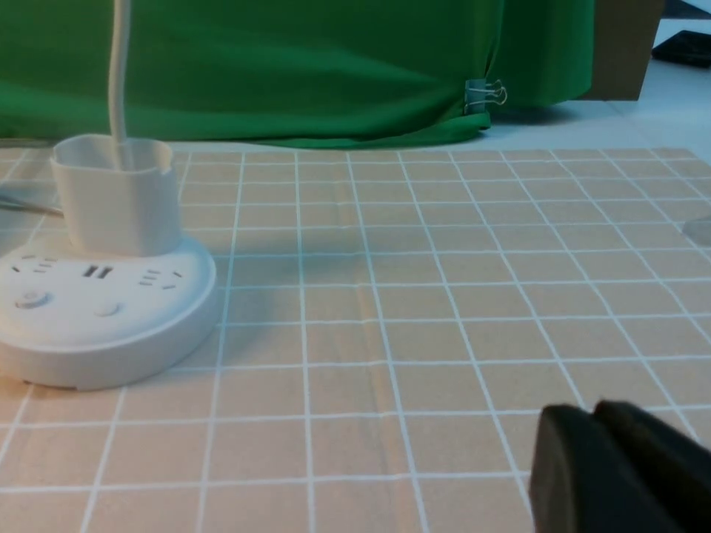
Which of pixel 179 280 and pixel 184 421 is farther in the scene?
pixel 179 280

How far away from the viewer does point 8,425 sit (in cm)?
32.4

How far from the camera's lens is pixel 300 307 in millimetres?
417

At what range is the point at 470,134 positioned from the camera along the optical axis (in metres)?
0.653

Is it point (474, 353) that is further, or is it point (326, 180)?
point (326, 180)

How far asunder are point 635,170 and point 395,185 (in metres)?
0.221

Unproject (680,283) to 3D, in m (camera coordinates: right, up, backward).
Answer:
(0.217, -0.012, -0.461)

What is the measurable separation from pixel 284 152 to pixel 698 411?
396 millimetres

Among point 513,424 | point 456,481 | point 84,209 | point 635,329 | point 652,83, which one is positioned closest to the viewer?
point 456,481

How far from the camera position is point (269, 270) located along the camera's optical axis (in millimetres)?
450

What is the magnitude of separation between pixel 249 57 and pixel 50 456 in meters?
0.405

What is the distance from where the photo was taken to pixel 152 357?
1.155 feet

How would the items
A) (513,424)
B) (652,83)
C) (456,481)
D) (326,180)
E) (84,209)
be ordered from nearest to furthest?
1. (456,481)
2. (513,424)
3. (84,209)
4. (326,180)
5. (652,83)

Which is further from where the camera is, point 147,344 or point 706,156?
point 706,156

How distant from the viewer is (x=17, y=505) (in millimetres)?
285

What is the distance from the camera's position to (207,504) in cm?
29.2

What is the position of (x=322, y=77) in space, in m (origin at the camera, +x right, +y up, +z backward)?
(-0.030, 0.174, -0.618)

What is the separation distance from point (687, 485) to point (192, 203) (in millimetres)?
468

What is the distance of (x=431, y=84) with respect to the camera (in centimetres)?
64.0

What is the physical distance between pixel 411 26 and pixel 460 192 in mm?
165

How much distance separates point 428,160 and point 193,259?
11.05 inches

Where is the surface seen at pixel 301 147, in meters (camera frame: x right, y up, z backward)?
(-0.051, 0.111, -0.625)

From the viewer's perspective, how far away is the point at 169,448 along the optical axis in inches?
12.49
